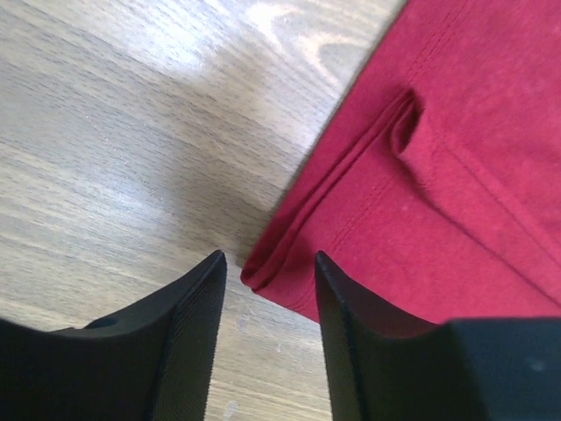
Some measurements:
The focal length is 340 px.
**Question:** For pixel (260, 103) and pixel (417, 269), which is farther from the camera?
**Answer:** pixel (417, 269)

**Question:** For pixel (385, 306) and pixel (48, 194), which is farther from the camera?
**Answer:** pixel (48, 194)

**Question:** For pixel (136, 328) and pixel (336, 81), which is farther from the camera?
**Answer:** pixel (336, 81)

**Question:** what's the real distance pixel (385, 306) to pixel (15, 216)
Round it.
**Answer:** roughly 15 cm

**Question:** What's the distance to pixel (15, 216) from the camera position? Round it.
**Answer:** roughly 14 cm

**Question:** Distance, pixel (48, 194) to pixel (136, 328)? Round it.
**Answer:** roughly 10 cm

